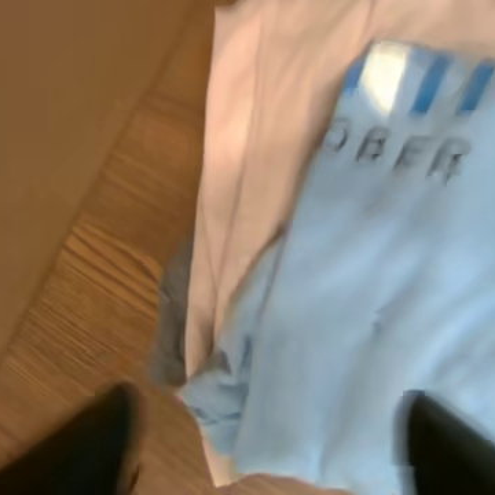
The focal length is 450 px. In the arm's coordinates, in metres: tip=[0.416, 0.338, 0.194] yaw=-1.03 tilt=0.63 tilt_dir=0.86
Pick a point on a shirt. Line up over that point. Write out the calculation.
Shirt: at (491, 303)
Spot straight below the gripper: (326, 355)
Gap right in the picture ≈ 0.071 m
Gap up in the picture ≈ 0.024 m
Picture right, in the arm's axes = (cos(yaw), sin(yaw)) = (cos(-1.03), sin(-1.03)) = (0.515, -0.857)
Picture up, in the arm's axes = (-sin(yaw), cos(yaw)) = (0.857, 0.515)
Move = gap right · picture right + gap up · picture up = 0.071 · (0.515, -0.857) + 0.024 · (0.857, 0.515) = (0.057, -0.048) m
Target = tip + move = (0.416, 0.338) + (0.057, -0.048) = (0.473, 0.290) m
Length of the move = √(0.057² + (-0.048)²) = 0.075 m
Already lined up (within 0.02 m)? 0.075 ≥ 0.02, so no
